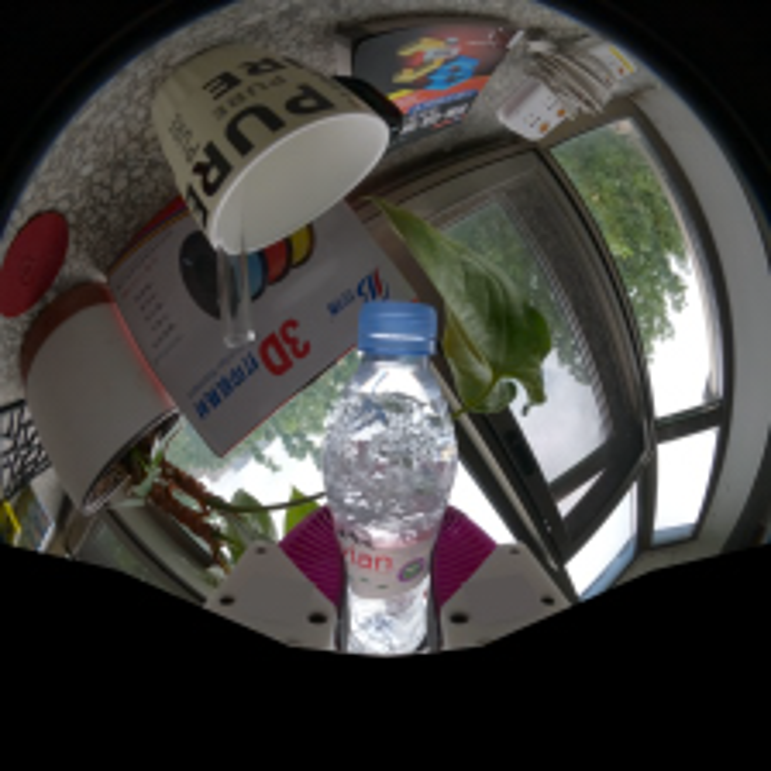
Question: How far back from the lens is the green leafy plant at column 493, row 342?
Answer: Roughly 21.4 centimetres.

